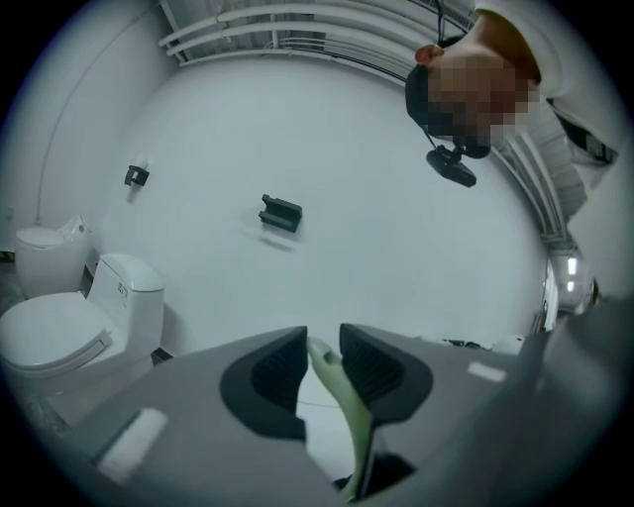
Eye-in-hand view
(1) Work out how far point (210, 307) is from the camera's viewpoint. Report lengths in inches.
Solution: 24.4 in, roughly.
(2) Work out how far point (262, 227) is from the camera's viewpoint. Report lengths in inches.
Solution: 26.3 in, roughly.
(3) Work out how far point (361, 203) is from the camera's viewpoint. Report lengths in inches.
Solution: 28.1 in, roughly.
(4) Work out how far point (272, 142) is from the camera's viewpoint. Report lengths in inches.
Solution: 27.3 in, roughly.
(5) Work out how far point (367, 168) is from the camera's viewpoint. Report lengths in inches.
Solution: 28.8 in, roughly.
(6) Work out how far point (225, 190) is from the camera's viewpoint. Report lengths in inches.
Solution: 26.0 in, roughly.
